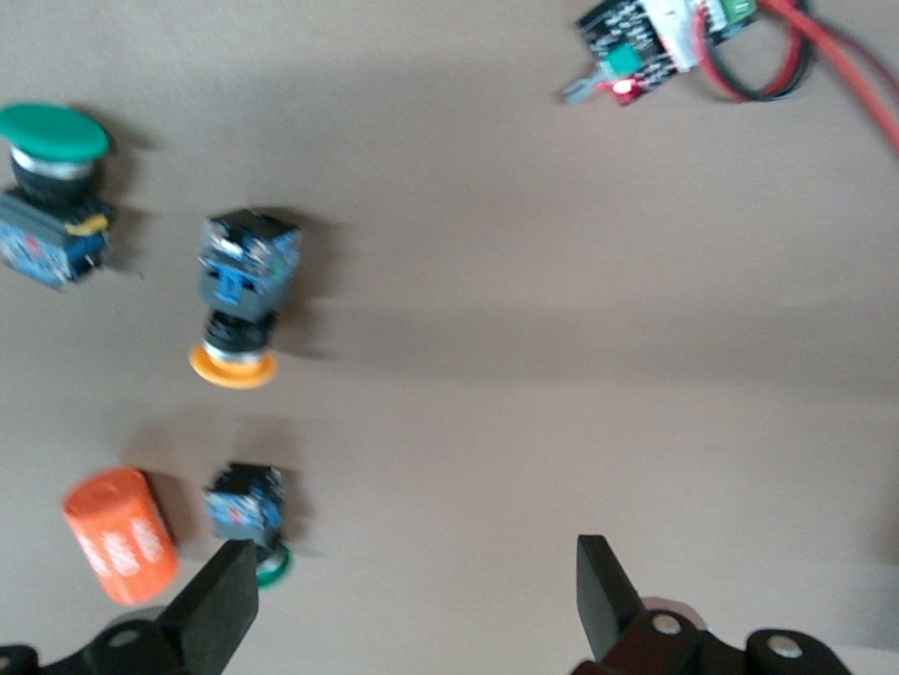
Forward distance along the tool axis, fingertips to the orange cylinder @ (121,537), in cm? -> 17.1 cm
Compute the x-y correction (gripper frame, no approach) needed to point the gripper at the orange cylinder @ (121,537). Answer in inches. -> Left by 7.9 in / down by 3.0 in
